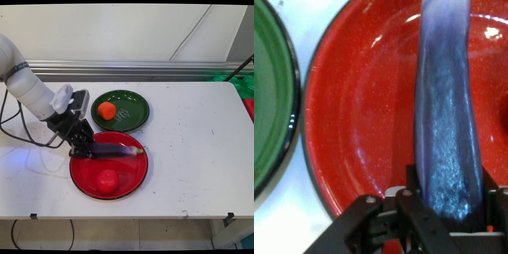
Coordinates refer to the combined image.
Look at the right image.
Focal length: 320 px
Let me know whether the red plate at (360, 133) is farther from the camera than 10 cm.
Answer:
Yes
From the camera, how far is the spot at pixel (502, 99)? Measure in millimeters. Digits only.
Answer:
253
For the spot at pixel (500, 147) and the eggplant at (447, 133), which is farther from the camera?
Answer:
spot at pixel (500, 147)
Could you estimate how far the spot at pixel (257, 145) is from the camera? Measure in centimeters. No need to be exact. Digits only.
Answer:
24
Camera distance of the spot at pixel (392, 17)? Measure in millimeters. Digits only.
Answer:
252
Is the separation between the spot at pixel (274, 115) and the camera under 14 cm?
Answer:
No
